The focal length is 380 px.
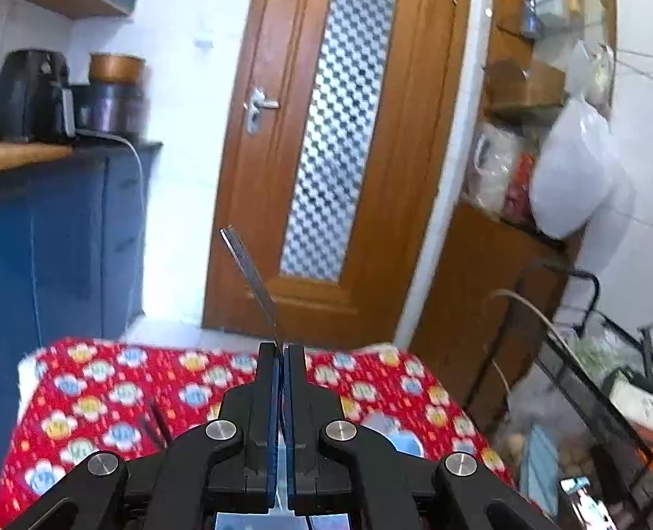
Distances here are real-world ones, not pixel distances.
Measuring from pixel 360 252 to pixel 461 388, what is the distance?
714 millimetres

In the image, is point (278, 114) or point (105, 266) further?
point (278, 114)

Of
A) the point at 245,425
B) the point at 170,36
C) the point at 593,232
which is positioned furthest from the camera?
the point at 170,36

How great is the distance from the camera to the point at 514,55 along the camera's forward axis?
1181 millimetres

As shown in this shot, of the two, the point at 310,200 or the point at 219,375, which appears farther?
the point at 310,200

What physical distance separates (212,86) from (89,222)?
0.717 meters

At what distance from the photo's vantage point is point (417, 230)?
5.091ft

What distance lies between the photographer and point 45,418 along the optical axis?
12.07 inches

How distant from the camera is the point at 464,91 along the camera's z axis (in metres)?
1.367

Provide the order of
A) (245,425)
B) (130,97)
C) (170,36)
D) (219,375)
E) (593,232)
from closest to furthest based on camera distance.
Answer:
(245,425) < (219,375) < (593,232) < (130,97) < (170,36)

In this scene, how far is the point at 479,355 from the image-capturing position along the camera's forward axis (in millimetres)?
1013

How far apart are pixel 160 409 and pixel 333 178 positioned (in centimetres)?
121.0

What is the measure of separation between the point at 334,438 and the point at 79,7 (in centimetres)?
163.3

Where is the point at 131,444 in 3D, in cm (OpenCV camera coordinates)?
(-19.9, 19.1, 33.0)

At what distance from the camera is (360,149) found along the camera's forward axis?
1.435 m

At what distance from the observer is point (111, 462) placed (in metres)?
0.059

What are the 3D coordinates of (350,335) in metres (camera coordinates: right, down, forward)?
(0.111, 0.316, 1.687)

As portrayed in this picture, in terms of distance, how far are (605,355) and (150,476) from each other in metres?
0.627

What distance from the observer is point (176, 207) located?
4.803ft

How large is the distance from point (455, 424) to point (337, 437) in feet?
1.608

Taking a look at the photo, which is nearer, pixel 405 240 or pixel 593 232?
pixel 593 232

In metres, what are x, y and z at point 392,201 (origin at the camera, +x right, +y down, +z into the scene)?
(0.267, -0.253, 1.507)

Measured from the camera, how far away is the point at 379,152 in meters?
1.438
